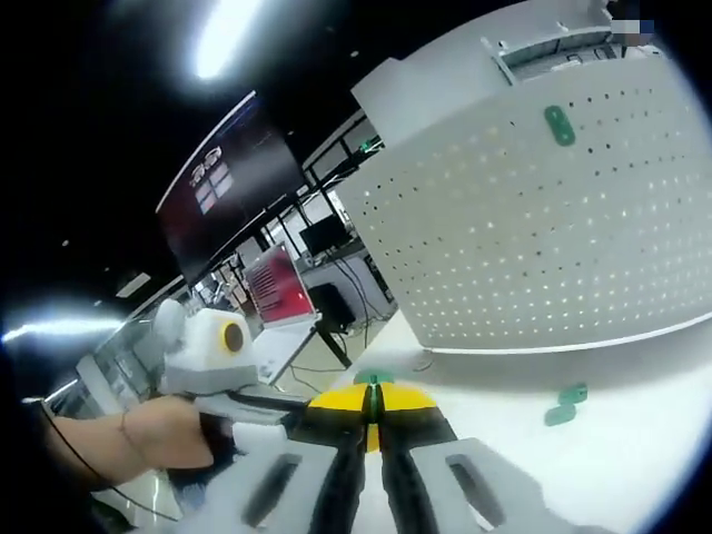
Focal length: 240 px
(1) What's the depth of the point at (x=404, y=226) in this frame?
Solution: About 0.344 meters.
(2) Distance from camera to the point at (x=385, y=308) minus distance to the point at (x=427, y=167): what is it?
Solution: About 2.396 meters.
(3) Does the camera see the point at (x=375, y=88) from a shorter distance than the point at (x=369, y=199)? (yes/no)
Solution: No.
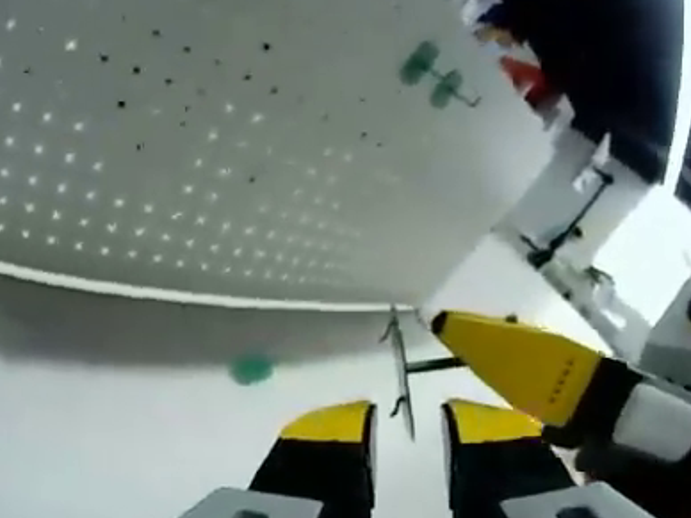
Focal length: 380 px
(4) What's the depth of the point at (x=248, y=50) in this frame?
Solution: About 0.228 meters.
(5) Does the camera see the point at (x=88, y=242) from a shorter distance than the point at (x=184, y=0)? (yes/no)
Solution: No.
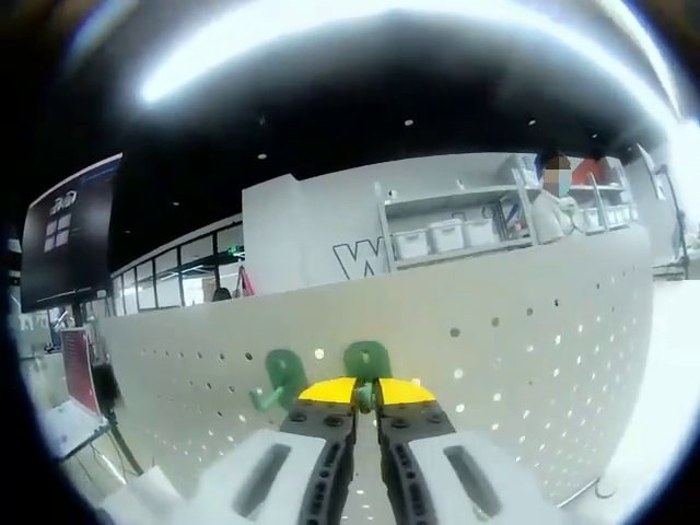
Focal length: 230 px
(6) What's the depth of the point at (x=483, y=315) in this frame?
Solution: About 0.117 meters.
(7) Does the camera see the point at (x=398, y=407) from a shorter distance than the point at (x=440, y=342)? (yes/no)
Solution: Yes.
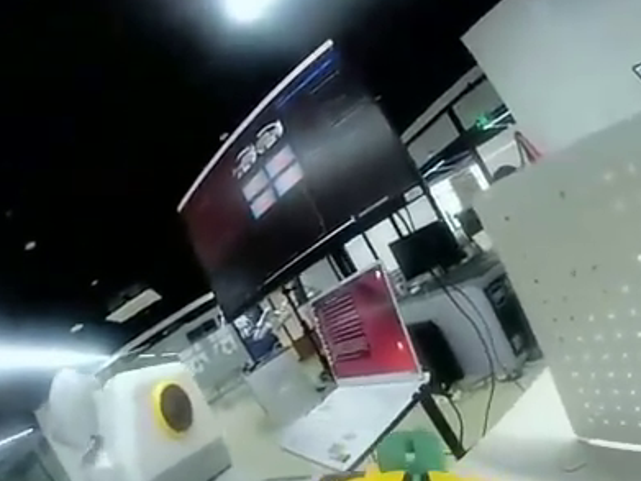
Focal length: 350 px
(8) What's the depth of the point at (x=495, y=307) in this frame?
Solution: About 2.159 meters.
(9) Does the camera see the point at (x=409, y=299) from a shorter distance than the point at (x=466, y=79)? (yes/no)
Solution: Yes.
